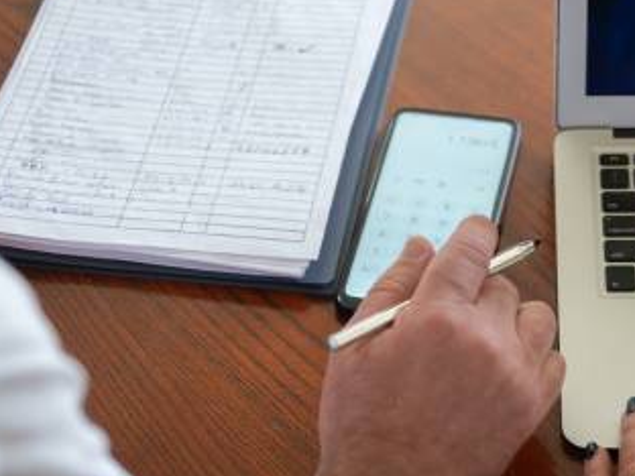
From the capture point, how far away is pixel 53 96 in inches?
34.1

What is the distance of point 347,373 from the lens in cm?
67

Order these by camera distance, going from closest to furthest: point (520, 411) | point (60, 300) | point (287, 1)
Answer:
1. point (520, 411)
2. point (60, 300)
3. point (287, 1)

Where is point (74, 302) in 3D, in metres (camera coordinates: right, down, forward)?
(-0.15, 0.04, 0.76)

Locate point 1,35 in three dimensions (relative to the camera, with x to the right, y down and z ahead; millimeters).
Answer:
(-232, -149, 930)

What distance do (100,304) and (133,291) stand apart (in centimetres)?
2

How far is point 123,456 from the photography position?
0.68 metres

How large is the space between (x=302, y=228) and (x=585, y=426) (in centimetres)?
22

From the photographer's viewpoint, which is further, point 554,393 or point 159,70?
point 159,70

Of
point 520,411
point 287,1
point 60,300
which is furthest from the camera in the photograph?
point 287,1

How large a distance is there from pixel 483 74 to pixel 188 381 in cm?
31

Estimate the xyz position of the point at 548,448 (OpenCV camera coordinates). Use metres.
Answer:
(0.13, 0.12, 0.66)

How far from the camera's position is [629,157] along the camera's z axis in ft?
2.46

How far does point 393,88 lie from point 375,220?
127 millimetres

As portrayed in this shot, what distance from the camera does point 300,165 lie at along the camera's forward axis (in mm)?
793

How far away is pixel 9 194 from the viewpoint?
81 centimetres

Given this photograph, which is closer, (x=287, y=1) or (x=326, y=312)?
(x=326, y=312)

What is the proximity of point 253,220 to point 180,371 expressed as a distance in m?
0.11

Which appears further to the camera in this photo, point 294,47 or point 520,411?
point 294,47

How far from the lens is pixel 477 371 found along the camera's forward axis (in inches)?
25.8

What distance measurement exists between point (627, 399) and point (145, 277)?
30cm

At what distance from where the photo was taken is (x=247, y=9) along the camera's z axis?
0.90 m

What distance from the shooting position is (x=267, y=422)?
2.28 feet
